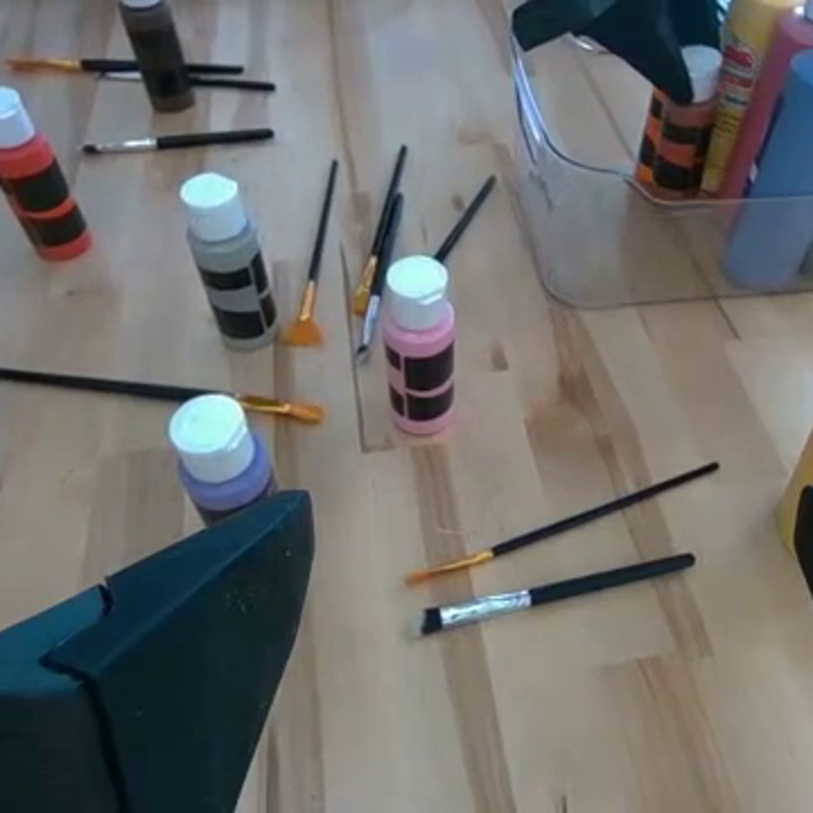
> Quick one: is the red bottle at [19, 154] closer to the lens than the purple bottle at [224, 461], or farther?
Farther
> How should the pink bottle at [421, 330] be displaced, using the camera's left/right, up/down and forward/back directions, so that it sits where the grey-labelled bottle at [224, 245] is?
10cm left, 5cm up, 3cm forward
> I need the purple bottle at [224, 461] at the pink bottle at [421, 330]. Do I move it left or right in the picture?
Right
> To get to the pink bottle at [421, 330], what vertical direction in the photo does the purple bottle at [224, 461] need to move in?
Up
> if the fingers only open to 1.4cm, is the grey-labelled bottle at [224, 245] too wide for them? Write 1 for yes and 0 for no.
1
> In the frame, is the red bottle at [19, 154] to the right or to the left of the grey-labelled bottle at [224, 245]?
Left
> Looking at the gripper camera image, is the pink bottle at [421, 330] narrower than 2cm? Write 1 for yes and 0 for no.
0
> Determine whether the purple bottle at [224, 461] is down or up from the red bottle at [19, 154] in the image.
Down
